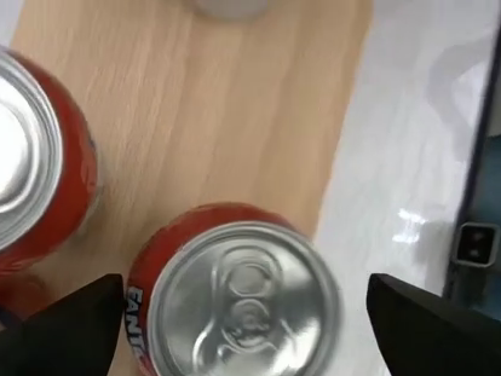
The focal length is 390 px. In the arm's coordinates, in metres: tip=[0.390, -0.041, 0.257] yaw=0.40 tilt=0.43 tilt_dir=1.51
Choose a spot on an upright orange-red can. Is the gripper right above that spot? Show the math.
Upright orange-red can: at (237, 307)
Spot straight below the gripper: (242, 290)
Offset right in the image ≈ -0.002 m
Offset up in the image ≈ -0.004 m
Image right, in the arm's axes = (cos(yaw), sin(yaw)) = (cos(0.40), sin(0.40)) = (0.921, 0.389)
Image up, in the arm's axes = (-sin(yaw), cos(yaw)) = (-0.389, 0.921)
Move = offset right × image right + offset up × image up = -0.002 × (0.921, 0.389) + (-0.004) × (-0.389, 0.921) = (0.000, -0.004) m
Goal = tip + move = (0.390, -0.041) + (0.000, -0.004) = (0.390, -0.045) m
Length of the move = √(0.000² + (-0.004)²) = 0.004 m
Lined up (within 0.02 m)? 0.004 < 0.02, so yes
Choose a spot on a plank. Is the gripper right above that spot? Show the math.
Plank: at (214, 133)
Spot straight below the gripper: (242, 290)
Offset right in the image ≈ 0.019 m (as if seen from straight overhead; perspective puts the point's pixel left of the landing spot)
Offset up in the image ≈ 0.075 m
Image right, in the arm's axes = (cos(yaw), sin(yaw)) = (cos(0.40), sin(0.40)) = (0.921, 0.389)
Image up, in the arm's axes = (-sin(yaw), cos(yaw)) = (-0.389, 0.921)
Move = offset right × image right + offset up × image up = 0.019 × (0.921, 0.389) + 0.075 × (-0.389, 0.921) = (-0.012, 0.076) m
Goal = tip + move = (0.390, -0.041) + (-0.012, 0.076) = (0.378, 0.035) m
Length of the move = √((-0.012)² + 0.076²) = 0.077 m
Lined up (within 0.02 m)? 0.077 ≥ 0.02, so no
